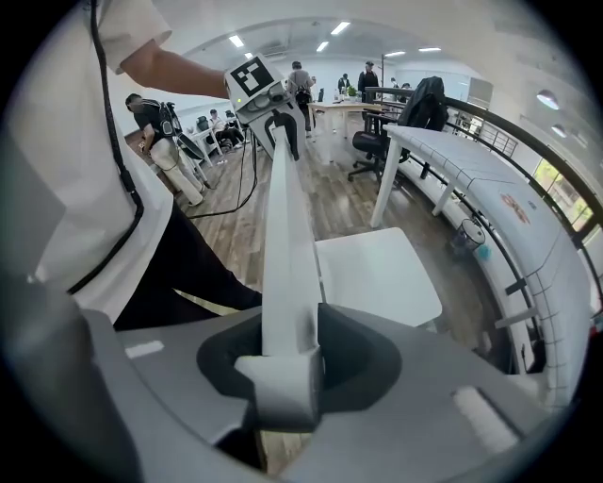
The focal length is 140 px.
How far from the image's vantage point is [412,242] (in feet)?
3.208

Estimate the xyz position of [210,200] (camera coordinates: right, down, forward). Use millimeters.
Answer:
(-1291, -506, 1785)

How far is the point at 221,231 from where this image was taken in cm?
135.7

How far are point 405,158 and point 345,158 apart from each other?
97.5 centimetres

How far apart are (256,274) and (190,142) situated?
1724 mm

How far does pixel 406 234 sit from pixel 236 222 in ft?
5.244

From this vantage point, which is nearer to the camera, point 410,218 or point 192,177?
point 410,218

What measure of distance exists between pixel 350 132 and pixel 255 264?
3.414 meters

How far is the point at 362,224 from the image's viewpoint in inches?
45.64

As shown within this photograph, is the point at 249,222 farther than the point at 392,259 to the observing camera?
Yes

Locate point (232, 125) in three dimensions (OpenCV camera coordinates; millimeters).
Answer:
(-2224, -3526, 3613)

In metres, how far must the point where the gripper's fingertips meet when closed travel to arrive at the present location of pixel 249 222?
1.388

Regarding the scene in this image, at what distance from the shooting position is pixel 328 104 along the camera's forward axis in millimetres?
1484

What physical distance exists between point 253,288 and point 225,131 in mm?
4103

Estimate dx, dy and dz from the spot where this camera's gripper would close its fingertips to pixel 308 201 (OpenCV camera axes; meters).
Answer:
(0.076, -0.411, 1.328)

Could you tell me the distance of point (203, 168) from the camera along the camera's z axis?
2812 millimetres

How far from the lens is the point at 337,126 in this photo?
10.246 feet

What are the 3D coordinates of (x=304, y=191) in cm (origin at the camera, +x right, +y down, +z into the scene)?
(3.3, -49.2, 154.3)

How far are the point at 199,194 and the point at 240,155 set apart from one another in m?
1.627

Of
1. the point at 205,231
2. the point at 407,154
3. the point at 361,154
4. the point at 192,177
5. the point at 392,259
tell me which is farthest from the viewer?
the point at 361,154

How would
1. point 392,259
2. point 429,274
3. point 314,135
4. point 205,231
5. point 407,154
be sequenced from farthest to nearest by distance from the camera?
point 314,135 > point 205,231 > point 407,154 > point 429,274 > point 392,259

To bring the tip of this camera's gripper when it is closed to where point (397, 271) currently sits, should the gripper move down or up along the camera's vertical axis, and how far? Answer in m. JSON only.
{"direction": "down", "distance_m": 0.079}

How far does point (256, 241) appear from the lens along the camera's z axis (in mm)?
1207

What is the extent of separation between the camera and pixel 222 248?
1.215 metres

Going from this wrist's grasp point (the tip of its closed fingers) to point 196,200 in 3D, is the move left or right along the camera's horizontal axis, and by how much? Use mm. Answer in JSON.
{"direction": "left", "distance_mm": 1476}

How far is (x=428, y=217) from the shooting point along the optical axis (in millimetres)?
1087
